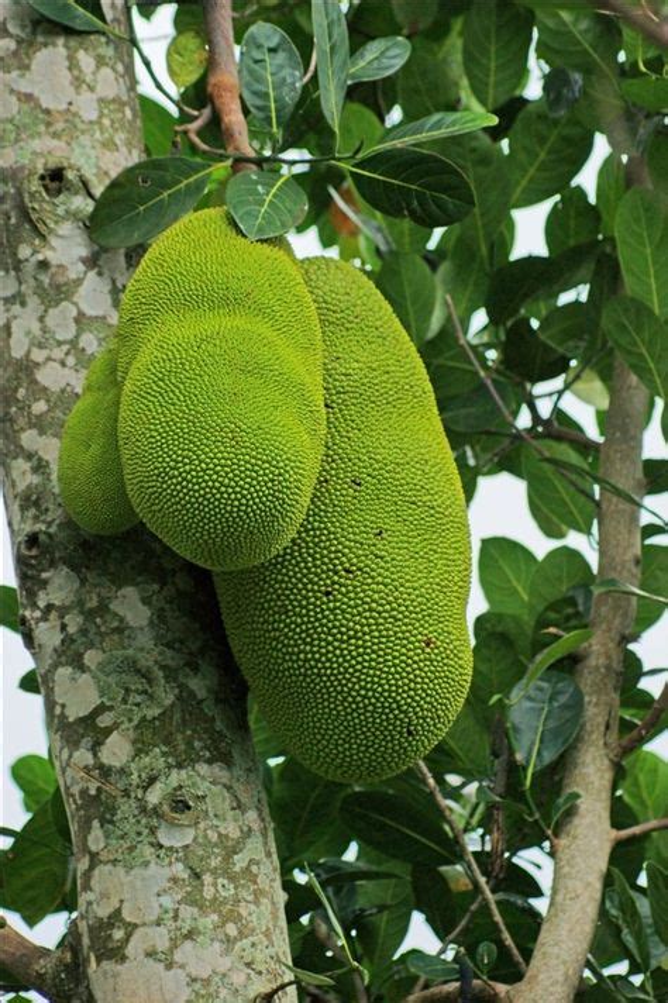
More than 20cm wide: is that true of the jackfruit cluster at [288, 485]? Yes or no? Yes.
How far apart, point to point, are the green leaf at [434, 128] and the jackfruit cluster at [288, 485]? Approx. 44.3cm.
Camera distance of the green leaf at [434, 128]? Approx. 184.4cm.
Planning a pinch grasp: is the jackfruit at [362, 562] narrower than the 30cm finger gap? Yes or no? Yes.
